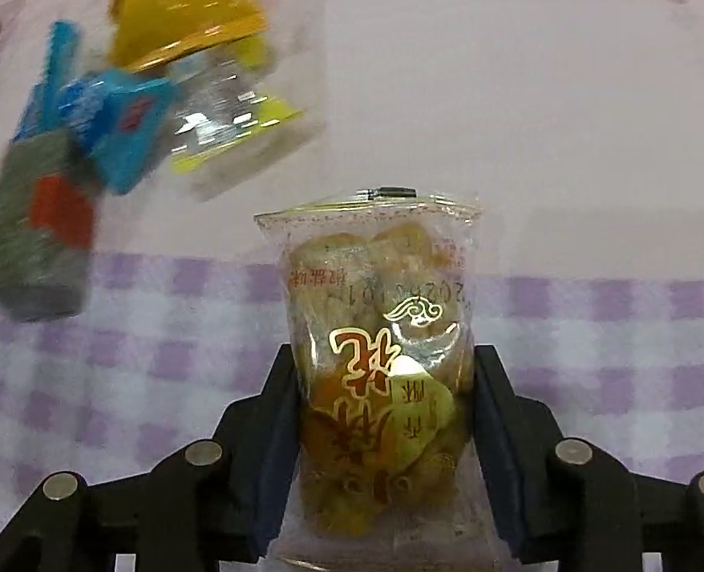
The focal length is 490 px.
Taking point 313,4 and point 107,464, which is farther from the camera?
point 313,4

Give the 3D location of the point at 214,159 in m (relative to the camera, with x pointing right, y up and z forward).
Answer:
(-0.046, 0.041, 0.154)

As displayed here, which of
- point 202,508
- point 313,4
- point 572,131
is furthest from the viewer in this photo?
point 313,4

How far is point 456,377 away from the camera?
0.099m

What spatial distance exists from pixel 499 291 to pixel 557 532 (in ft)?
0.244

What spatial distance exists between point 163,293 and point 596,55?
165 mm

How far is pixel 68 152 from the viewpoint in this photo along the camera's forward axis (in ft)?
0.451

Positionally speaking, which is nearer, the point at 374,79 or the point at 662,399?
the point at 662,399

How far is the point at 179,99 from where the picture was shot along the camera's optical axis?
14.3 cm

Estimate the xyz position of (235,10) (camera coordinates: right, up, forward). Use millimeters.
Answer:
(-40, 89, 142)

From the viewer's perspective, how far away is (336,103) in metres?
0.154

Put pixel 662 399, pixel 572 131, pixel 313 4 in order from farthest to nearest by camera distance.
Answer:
pixel 313 4, pixel 572 131, pixel 662 399

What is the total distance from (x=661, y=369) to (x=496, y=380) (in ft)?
0.190

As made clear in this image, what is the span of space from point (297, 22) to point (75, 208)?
10.6 centimetres

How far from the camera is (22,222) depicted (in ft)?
0.425

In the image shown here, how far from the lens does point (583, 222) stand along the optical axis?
13.0 cm

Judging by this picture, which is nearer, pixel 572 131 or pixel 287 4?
pixel 572 131

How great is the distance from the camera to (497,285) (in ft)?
0.423

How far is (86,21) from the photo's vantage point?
19.5cm

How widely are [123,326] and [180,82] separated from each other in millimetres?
79

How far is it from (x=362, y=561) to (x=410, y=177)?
0.104m

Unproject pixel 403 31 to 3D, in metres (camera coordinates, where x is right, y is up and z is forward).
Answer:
(0.018, 0.091, 0.159)

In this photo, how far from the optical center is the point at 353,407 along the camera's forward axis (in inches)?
3.81
